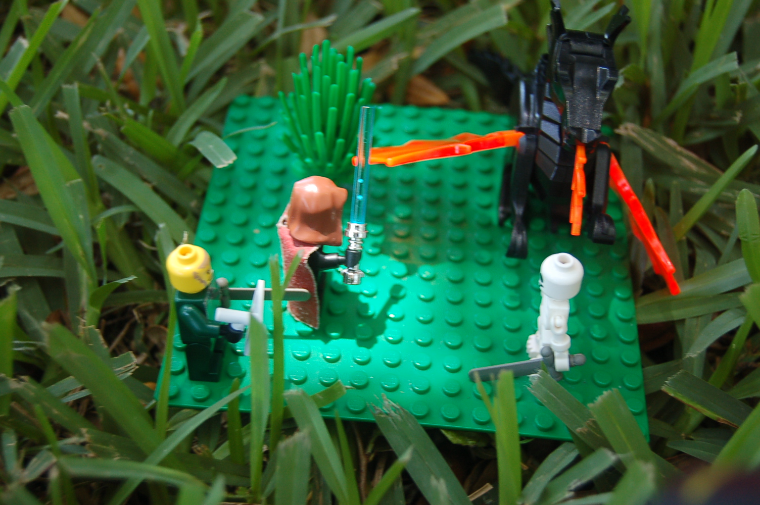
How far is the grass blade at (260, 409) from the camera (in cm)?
28.1
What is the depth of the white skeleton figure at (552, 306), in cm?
30.8
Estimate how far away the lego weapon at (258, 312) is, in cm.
30.2
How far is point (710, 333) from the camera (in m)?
0.339
